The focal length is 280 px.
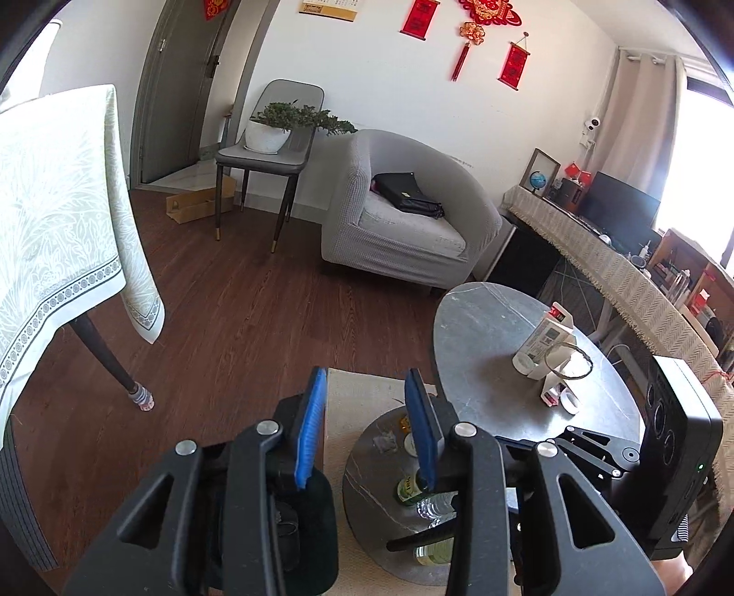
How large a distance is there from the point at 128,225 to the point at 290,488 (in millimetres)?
419

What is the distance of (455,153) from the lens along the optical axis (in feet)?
4.727

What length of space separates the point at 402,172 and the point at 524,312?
1202mm

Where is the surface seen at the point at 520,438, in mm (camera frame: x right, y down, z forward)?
(151, 130, 220)

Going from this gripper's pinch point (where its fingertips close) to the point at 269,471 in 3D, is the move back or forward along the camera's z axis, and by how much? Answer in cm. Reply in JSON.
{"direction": "back", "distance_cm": 6.7}

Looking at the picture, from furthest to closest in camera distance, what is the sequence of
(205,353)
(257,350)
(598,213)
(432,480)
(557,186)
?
(557,186)
(598,213)
(257,350)
(205,353)
(432,480)

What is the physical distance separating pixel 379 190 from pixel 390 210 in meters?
0.262

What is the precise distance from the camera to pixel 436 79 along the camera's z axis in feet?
3.800

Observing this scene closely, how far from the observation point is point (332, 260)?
1165 mm

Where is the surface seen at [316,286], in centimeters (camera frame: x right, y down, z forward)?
(-20.3, -7.5, 119.3)

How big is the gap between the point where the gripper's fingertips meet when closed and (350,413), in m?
0.698

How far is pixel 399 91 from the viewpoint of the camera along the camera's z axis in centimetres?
121.5

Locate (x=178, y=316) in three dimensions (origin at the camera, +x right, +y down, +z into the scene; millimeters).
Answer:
(-635, 42, 815)

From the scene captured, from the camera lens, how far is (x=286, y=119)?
0.954 metres

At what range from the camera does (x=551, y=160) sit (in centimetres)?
139.2

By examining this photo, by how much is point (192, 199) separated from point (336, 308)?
113.8 cm

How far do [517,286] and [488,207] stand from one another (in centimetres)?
81.6

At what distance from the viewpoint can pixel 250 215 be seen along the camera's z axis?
60.37 inches

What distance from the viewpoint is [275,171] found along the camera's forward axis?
1.053 meters

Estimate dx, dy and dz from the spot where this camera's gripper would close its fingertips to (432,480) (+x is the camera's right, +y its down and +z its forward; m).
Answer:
(0.019, 0.015, -0.065)

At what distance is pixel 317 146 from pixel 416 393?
159.3cm

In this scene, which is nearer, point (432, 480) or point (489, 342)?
point (432, 480)

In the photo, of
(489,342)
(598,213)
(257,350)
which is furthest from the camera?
(598,213)

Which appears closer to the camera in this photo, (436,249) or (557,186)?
(436,249)

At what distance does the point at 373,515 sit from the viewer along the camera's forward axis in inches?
17.39

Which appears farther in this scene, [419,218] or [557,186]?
[557,186]

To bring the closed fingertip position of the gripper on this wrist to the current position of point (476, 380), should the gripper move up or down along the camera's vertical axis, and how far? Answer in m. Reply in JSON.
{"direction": "down", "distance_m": 0.044}
